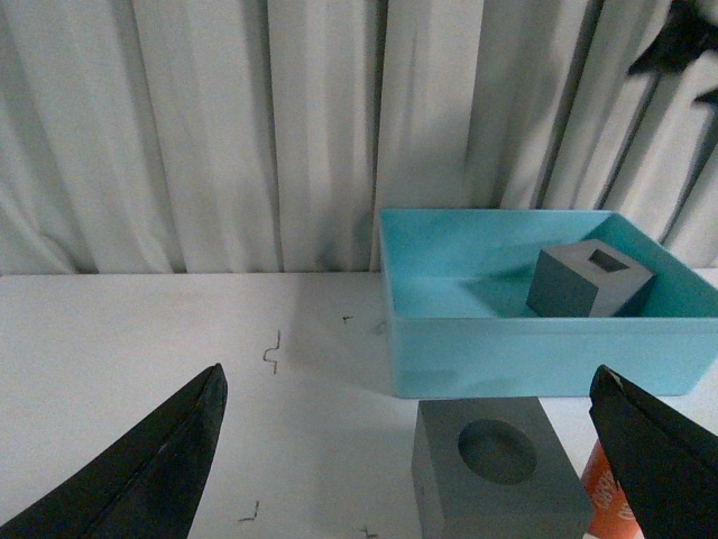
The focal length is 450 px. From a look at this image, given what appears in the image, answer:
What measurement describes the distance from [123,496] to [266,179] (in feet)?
1.705

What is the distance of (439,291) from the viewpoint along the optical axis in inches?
23.29

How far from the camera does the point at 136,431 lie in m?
0.076

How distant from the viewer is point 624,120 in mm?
524

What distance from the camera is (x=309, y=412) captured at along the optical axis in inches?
16.61

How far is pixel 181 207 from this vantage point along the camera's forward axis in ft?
1.856

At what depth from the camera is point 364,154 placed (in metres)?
0.536

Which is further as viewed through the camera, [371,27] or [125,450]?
[371,27]

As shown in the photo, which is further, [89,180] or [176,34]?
[89,180]

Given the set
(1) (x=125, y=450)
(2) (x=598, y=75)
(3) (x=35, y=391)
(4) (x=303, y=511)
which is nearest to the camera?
(1) (x=125, y=450)

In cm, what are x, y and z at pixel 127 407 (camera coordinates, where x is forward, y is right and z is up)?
(42.8, -22.3, -12.6)

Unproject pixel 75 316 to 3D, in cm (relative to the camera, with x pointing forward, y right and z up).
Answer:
(54.4, -34.6, -4.9)

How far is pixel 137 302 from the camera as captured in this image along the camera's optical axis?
0.569 meters

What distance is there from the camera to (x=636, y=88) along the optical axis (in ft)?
1.648

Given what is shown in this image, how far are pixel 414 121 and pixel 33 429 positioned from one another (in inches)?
19.21

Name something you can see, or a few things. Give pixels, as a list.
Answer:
- cylinder (606, 501)

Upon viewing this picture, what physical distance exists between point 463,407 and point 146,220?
46.9cm

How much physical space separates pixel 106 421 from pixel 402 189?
40.4cm
